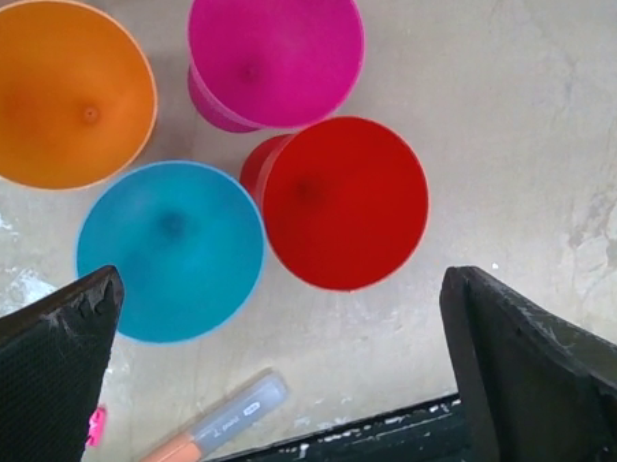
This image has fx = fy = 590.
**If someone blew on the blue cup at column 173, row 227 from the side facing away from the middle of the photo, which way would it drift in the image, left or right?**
right

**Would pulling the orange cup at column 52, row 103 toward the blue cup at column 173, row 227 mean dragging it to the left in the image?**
no

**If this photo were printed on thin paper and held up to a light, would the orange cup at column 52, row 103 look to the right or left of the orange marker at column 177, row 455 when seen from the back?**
right

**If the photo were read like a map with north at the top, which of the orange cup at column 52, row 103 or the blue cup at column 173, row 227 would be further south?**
the blue cup

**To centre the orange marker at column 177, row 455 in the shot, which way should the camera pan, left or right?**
left

